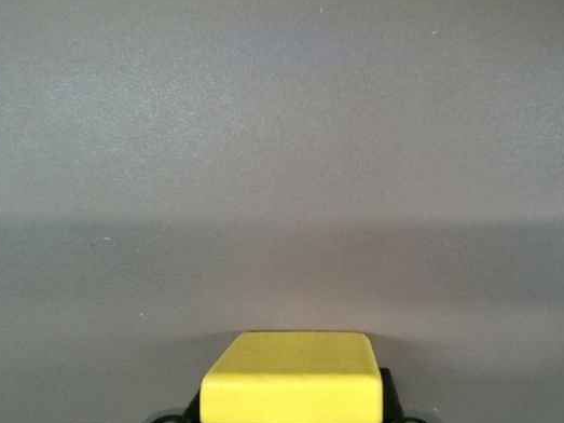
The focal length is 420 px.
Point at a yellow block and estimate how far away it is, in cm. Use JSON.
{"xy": [291, 399], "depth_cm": 10.9}
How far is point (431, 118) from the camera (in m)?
0.147
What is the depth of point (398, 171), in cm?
15.0
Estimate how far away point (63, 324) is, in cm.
16.4
